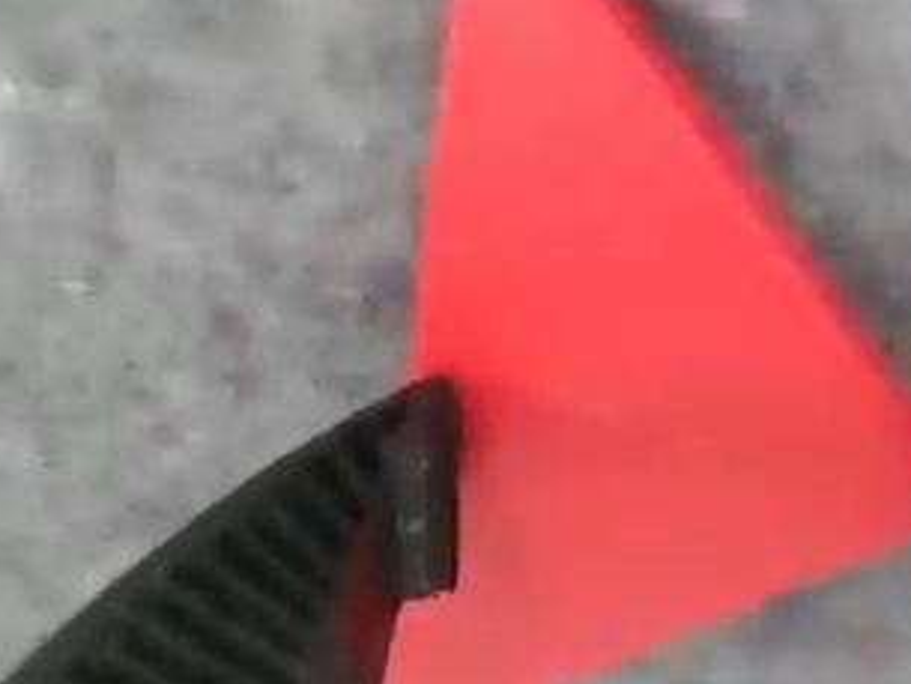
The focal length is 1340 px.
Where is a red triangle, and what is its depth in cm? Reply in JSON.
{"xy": [694, 437], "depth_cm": 11.8}
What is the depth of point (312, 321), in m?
0.130
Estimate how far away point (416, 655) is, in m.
0.137
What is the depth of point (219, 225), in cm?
12.6
